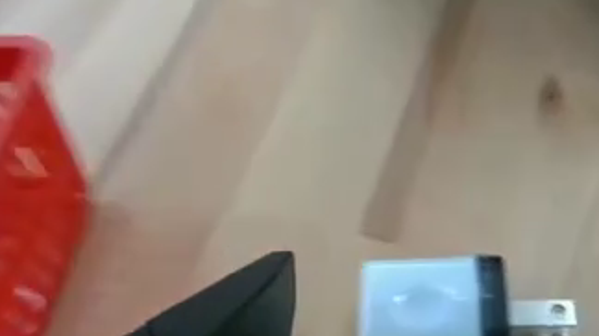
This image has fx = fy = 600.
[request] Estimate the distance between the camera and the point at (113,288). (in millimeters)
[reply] It's 189 millimetres away.
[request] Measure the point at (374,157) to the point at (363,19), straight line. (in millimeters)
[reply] Straight line: 66 millimetres.
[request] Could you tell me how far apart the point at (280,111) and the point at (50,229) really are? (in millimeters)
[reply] 79 millimetres
